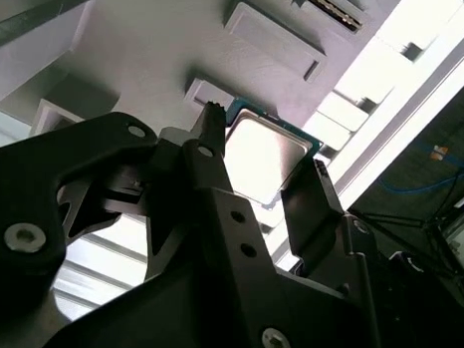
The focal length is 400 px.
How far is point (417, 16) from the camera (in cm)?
22.0
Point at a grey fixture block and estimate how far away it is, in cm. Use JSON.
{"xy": [247, 24], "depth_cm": 20.8}
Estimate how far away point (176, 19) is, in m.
0.216
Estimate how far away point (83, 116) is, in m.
0.211
